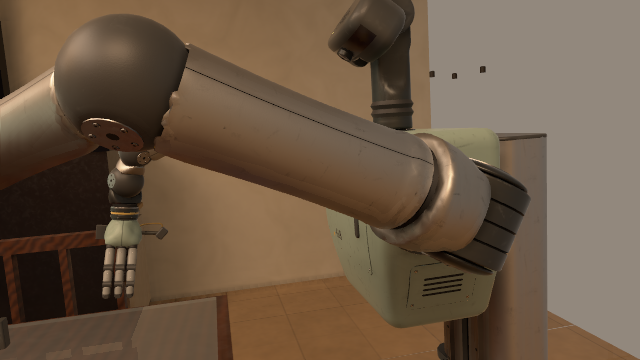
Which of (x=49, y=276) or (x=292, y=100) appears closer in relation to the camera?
(x=292, y=100)

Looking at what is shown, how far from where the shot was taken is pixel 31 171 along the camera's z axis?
0.418 meters

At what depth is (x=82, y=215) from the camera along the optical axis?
8.736ft

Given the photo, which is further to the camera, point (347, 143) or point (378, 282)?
point (378, 282)

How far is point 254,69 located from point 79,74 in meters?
3.655

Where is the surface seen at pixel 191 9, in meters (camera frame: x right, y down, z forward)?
(-1.027, -1.363, 3.667)

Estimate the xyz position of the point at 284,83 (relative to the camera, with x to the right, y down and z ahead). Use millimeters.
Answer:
(-302, -820, 3895)

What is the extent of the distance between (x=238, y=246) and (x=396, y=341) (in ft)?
5.410

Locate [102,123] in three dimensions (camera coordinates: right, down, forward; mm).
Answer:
(-146, -38, 307)

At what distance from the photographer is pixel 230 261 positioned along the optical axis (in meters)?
3.943

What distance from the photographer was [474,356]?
76.2 centimetres

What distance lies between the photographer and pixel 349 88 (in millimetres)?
4030

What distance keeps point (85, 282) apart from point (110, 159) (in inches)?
29.10

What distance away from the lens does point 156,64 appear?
30.5cm

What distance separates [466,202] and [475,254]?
0.060 m

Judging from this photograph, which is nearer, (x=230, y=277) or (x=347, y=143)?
(x=347, y=143)

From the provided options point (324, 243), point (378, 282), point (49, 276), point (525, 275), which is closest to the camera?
point (378, 282)

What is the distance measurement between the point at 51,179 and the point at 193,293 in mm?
1676

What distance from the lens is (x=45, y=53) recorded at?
11.358 feet

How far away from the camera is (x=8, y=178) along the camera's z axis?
432mm

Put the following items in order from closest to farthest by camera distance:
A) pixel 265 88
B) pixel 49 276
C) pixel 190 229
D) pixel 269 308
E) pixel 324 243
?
pixel 265 88 → pixel 49 276 → pixel 269 308 → pixel 190 229 → pixel 324 243

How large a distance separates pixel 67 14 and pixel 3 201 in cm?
165.1

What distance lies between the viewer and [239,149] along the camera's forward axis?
342 millimetres
